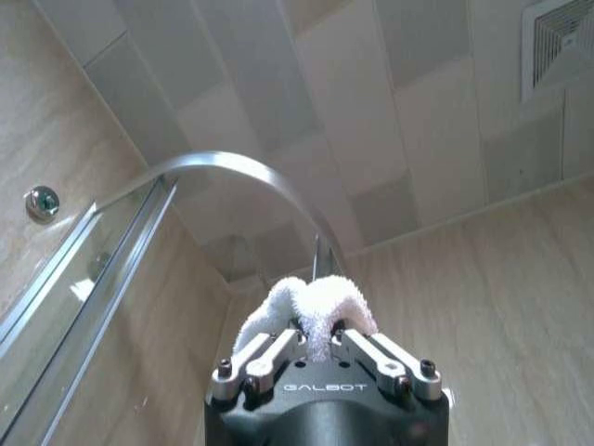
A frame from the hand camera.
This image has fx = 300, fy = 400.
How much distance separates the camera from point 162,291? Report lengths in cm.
144cm.

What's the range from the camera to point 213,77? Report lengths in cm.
127cm.

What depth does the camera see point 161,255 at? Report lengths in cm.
149cm.

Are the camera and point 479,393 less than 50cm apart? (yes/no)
No.

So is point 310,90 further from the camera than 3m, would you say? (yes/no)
No.

